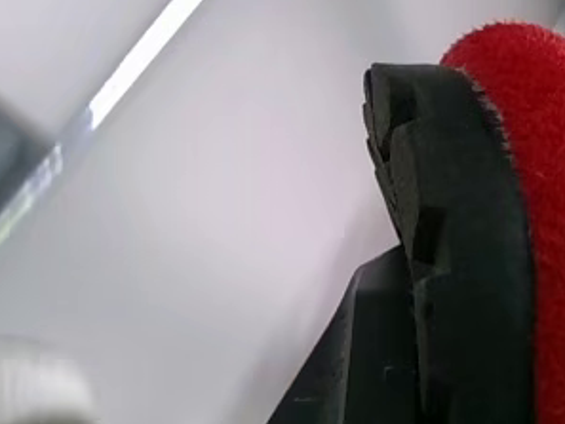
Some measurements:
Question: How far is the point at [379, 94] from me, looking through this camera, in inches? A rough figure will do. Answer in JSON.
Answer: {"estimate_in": 3}

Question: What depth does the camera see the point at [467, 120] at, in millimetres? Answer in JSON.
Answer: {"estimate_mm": 71}

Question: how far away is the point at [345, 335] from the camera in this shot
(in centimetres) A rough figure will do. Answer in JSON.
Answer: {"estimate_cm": 7}

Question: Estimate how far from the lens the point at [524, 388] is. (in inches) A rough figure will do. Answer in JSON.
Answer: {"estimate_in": 2}

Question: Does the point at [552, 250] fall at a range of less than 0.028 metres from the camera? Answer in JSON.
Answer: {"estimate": false}

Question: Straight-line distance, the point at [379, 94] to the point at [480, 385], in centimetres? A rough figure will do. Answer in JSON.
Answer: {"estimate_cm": 4}

